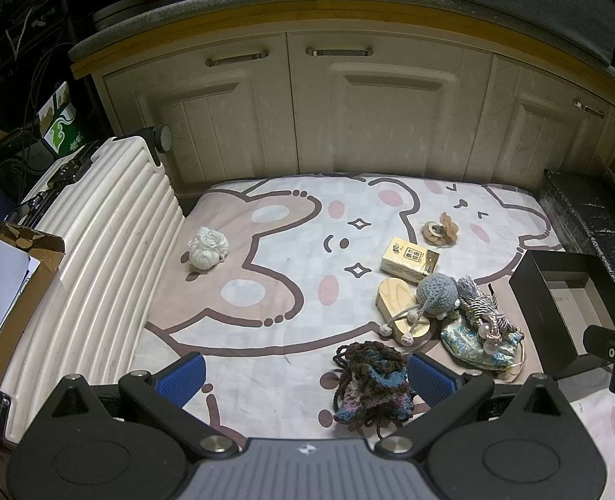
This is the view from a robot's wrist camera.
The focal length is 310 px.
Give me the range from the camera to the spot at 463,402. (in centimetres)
~7.1 centimetres.
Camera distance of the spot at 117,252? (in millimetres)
~355 millimetres.
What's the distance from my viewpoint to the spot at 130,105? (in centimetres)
~47.3 centimetres.
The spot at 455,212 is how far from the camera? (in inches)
~20.3 inches.
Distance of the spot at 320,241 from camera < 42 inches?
Yes.
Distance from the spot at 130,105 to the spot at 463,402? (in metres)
~0.646 metres.
